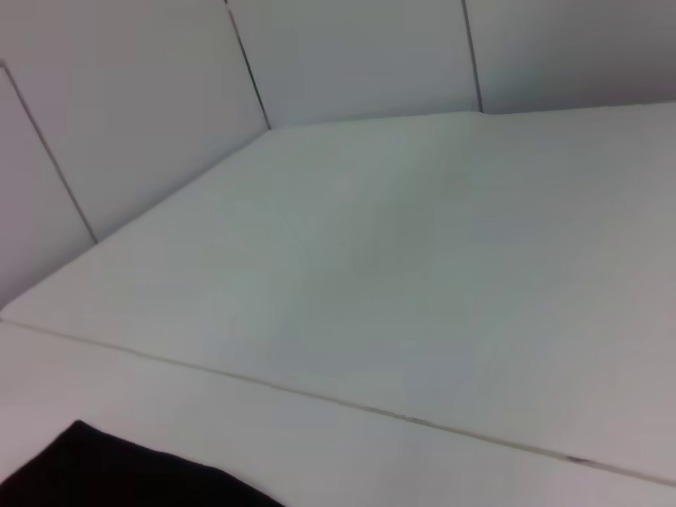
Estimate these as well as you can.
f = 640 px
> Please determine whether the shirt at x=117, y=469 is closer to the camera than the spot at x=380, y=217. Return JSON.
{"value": true}
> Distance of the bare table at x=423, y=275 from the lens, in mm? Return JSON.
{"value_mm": 595}
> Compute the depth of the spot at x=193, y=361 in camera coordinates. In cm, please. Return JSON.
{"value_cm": 57.2}
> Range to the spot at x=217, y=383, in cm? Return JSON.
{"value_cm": 53.4}
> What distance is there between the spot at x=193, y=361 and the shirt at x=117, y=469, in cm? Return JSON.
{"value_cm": 12.0}
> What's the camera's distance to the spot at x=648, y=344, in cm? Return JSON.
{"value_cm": 44.1}
